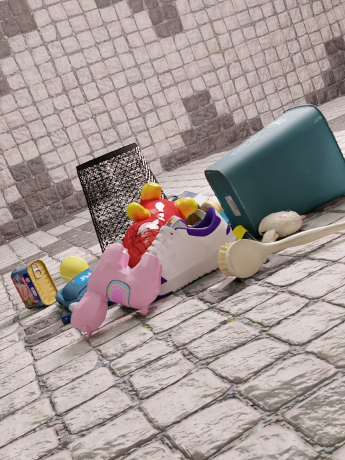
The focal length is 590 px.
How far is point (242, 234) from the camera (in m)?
1.028
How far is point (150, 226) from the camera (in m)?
1.097
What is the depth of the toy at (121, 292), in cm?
93.8
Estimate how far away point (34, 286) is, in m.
1.232
